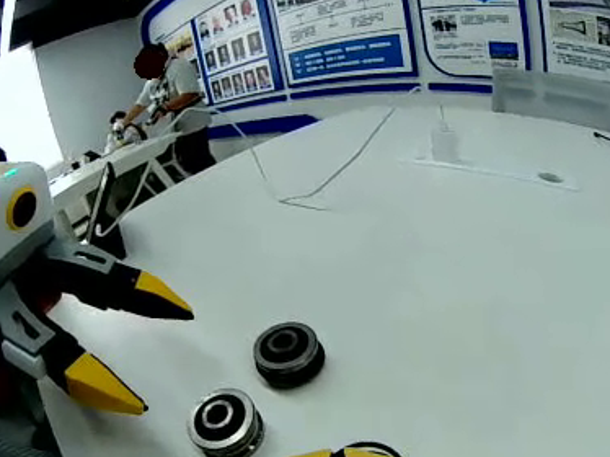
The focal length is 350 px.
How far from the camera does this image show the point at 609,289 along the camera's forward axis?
19.7 cm

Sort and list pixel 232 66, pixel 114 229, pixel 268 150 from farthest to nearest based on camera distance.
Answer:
pixel 232 66
pixel 268 150
pixel 114 229

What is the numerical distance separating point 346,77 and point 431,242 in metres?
2.436

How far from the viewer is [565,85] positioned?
0.741 m

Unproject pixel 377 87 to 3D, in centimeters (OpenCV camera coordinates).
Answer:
(49.6, -104.1, 232.9)

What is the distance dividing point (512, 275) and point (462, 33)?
211.8 cm

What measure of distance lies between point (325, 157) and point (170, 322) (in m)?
0.452

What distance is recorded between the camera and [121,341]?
0.887 ft

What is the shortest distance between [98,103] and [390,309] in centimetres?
460.1

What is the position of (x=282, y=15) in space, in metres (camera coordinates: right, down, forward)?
(-0.219, -1.777, 2.470)

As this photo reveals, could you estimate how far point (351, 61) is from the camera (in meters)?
2.341

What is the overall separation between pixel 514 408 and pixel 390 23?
243.3 cm

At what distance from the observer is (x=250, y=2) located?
101.78 inches

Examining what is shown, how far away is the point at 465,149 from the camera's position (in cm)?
57.0

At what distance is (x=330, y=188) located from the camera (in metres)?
0.489

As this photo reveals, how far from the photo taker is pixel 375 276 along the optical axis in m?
0.280

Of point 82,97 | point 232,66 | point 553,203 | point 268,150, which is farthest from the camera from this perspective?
point 82,97

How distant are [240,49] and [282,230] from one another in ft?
10.165

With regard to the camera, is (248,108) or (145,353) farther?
(248,108)

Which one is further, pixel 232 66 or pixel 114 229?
pixel 232 66

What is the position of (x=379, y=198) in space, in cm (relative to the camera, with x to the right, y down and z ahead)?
(9.2, -3.9, 42.5)

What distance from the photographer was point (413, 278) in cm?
26.7

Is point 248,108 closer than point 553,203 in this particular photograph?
No
